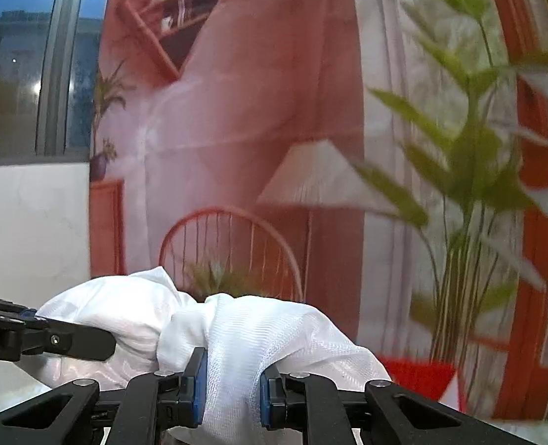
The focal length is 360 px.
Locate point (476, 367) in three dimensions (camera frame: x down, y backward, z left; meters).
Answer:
(0.234, -0.537, -0.360)

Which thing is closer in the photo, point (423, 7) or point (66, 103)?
point (423, 7)

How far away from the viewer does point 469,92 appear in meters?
0.552

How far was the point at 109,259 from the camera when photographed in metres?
1.046

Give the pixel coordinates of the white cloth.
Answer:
[274, 336]

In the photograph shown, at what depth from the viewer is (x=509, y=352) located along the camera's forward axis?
509 millimetres

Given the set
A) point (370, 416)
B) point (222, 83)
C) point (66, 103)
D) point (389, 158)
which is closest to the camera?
point (370, 416)

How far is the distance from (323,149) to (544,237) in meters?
0.433

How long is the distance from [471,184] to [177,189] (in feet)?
2.162

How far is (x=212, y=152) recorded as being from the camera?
835 mm

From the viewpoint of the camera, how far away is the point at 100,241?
1.065 metres

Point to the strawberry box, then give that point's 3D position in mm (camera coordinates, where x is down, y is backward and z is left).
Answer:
[422, 371], at (173, -399, -186)

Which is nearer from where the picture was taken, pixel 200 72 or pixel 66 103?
pixel 200 72

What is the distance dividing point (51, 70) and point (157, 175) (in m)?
0.876

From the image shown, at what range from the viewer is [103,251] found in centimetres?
105.9

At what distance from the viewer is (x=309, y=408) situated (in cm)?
7.6

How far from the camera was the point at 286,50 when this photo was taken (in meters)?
0.731

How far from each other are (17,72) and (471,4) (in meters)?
1.564

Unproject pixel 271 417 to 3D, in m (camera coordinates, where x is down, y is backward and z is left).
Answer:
(0.050, -0.087, 0.000)
